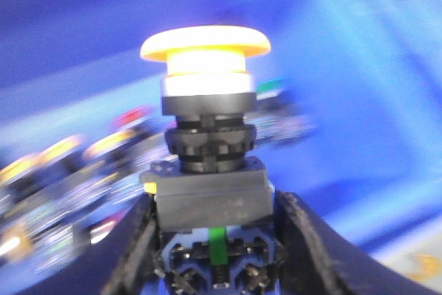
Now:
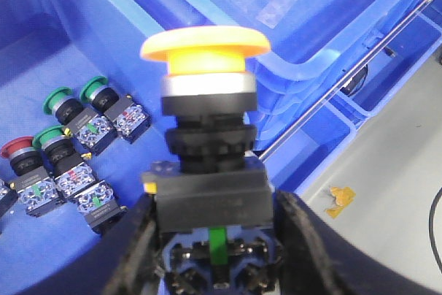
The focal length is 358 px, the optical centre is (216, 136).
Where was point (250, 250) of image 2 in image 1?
moved
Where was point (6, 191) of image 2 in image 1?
hidden
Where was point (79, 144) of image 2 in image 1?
hidden
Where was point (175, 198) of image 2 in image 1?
moved
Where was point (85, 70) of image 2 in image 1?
hidden
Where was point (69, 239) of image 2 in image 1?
hidden
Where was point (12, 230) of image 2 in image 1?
hidden
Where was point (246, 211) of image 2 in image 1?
moved
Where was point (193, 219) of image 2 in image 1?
moved
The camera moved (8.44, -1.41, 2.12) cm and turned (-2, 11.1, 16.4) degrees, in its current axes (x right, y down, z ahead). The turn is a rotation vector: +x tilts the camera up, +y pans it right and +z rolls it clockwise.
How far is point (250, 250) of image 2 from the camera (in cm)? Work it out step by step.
Match in image 1: it moved, so can't triangulate
Estimated depth ~ 10.5 cm
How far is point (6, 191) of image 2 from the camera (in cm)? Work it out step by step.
Match in image 1: hidden, so can't triangulate
Estimated depth ~ 35.0 cm
